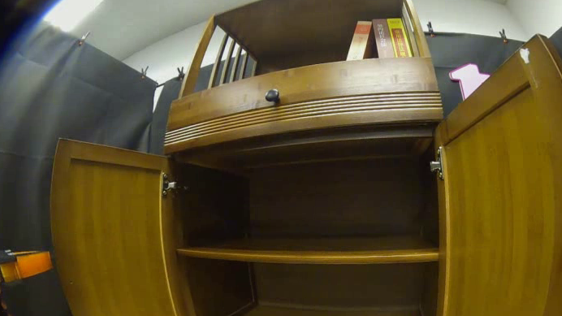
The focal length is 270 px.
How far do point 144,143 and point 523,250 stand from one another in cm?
153.4

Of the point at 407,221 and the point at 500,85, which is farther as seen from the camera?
the point at 407,221

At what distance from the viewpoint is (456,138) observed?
286 millimetres

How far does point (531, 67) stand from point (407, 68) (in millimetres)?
314

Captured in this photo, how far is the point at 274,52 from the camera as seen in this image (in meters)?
0.99

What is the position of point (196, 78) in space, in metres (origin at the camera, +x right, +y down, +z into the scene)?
(-0.248, -0.263, 0.690)

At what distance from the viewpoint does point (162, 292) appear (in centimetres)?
44.9

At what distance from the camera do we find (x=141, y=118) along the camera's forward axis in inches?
52.90

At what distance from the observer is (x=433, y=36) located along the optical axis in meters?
0.94

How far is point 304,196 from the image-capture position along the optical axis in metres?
0.83

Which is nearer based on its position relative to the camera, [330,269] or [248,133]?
[248,133]

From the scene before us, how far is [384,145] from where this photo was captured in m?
0.48

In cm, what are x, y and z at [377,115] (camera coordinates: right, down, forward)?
(14.8, -8.1, 39.2)

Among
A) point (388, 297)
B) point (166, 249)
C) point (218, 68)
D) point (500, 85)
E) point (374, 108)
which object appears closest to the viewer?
point (500, 85)

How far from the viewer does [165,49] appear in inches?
74.09

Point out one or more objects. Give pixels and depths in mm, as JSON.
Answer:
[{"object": "small knob", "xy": [270, 96], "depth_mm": 462}, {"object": "wooden shoe cabinet", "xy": [309, 99], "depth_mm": 448}]

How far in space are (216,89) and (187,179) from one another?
24.9cm

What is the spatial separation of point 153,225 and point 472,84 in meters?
1.15
